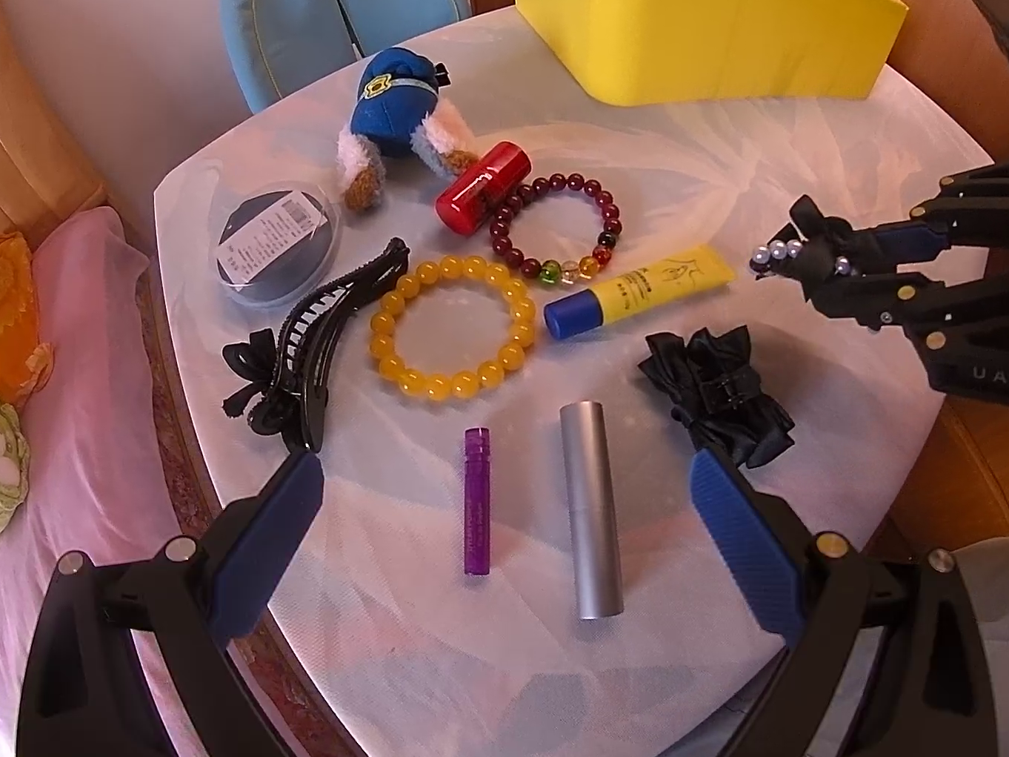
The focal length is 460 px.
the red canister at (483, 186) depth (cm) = 22
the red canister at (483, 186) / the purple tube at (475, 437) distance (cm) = 12
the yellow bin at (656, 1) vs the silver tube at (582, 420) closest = silver tube
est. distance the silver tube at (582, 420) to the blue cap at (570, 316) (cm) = 5
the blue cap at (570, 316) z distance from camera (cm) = 19
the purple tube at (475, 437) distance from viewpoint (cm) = 18
